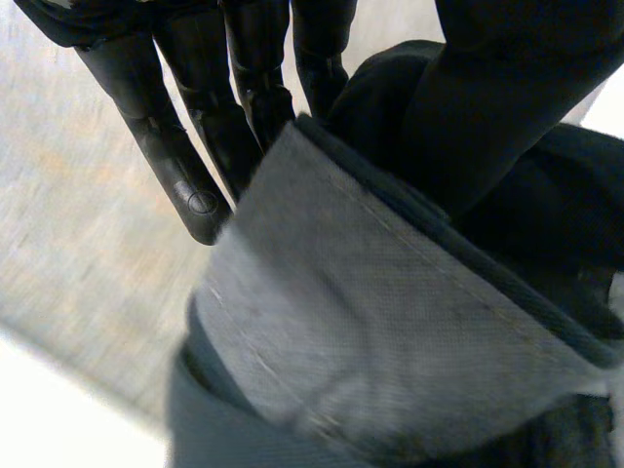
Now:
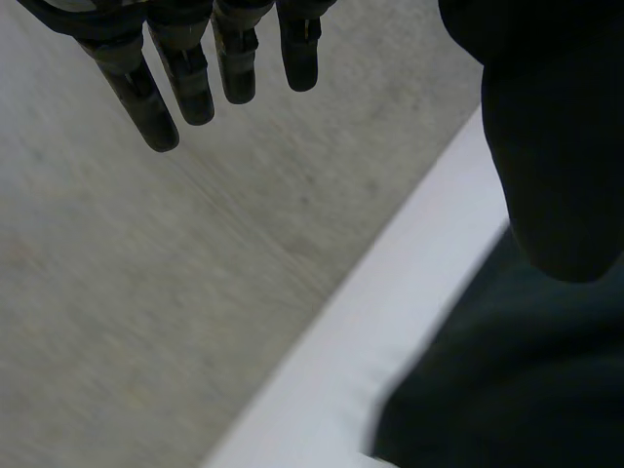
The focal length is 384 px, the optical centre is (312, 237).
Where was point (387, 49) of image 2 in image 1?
out of view
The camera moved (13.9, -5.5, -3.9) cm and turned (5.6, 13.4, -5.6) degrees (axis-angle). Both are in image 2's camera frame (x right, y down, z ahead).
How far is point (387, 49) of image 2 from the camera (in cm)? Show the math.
Match in image 1: out of view, so can't triangulate
Estimated depth ≈ 76.6 cm
